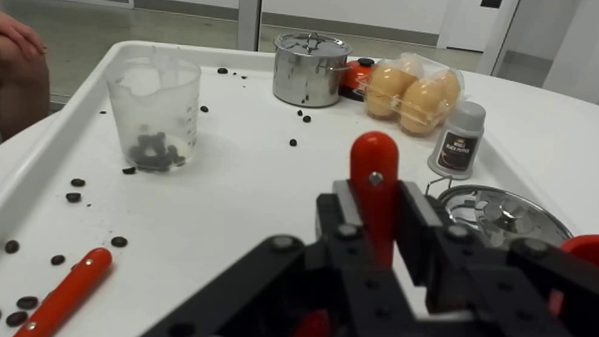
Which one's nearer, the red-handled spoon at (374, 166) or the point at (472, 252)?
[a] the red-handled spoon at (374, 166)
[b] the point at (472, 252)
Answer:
b
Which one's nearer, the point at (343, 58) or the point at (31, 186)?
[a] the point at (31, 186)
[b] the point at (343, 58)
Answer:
a
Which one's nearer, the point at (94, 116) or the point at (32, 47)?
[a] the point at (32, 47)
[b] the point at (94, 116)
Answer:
b
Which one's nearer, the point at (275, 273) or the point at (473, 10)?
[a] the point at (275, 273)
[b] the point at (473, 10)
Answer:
a
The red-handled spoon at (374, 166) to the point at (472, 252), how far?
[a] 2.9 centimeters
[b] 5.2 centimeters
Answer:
b
